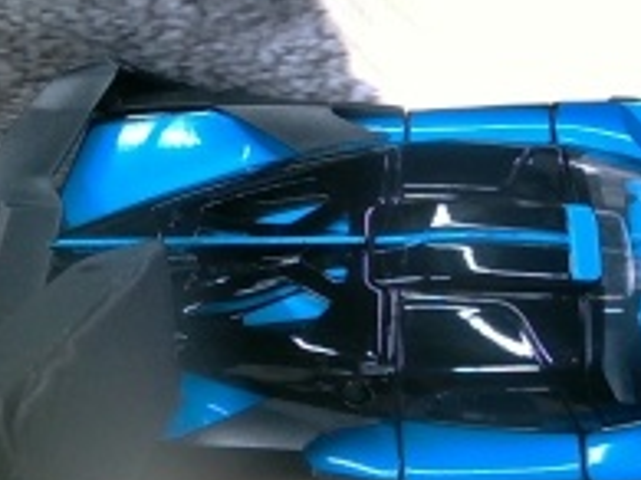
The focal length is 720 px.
[INFO] camera proximity the surface at (100, 238) vs the blue toy car located at (432, 300): the blue toy car located at (432, 300)
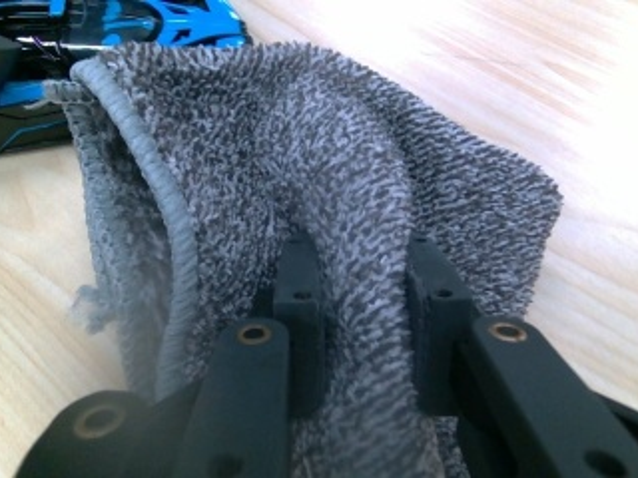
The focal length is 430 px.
[INFO] camera proximity the car located at (144, 20) vs the grey cloth located at (343, 158): the grey cloth
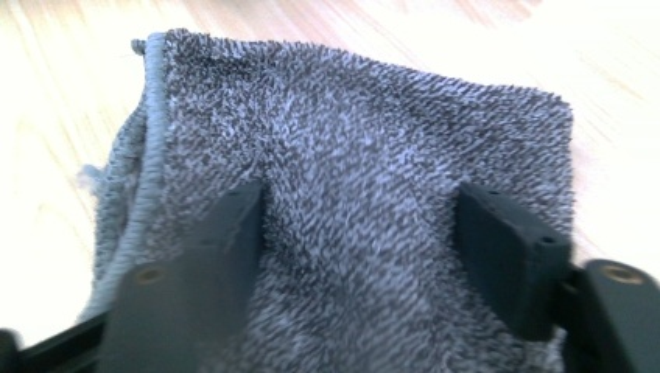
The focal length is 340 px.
[INFO] camera proximity the surface at (67, 22) vs the surface at (33, 338): the surface at (33, 338)
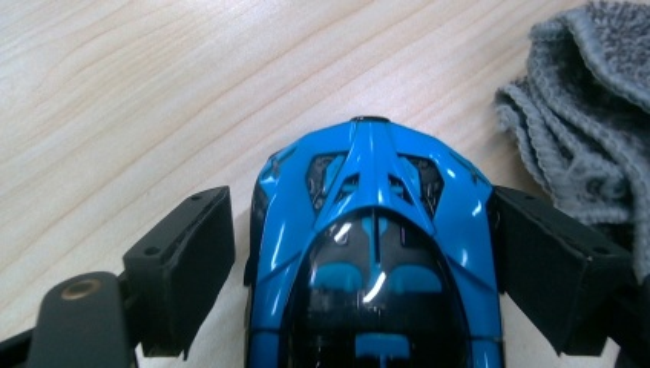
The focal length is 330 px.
[INFO] camera proximity the surface at (333, 66) vs the surface at (620, 195): the surface at (620, 195)
